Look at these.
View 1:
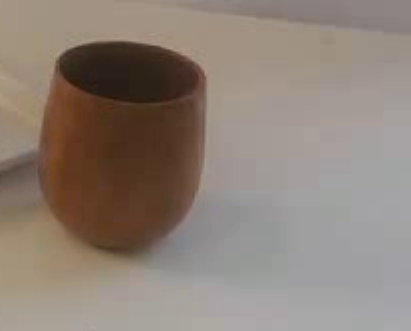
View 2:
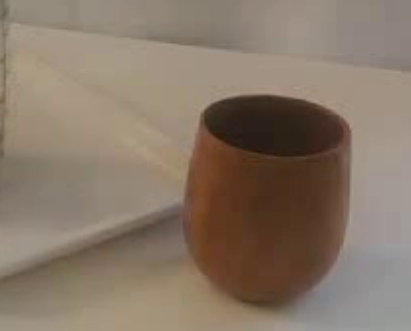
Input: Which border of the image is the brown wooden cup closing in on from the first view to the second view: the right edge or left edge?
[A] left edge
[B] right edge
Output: [B] right edge
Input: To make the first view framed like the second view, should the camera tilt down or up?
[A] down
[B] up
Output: [B] up
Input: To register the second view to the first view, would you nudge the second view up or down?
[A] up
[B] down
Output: [A] up
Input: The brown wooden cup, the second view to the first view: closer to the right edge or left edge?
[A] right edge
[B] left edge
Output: [B] left edge
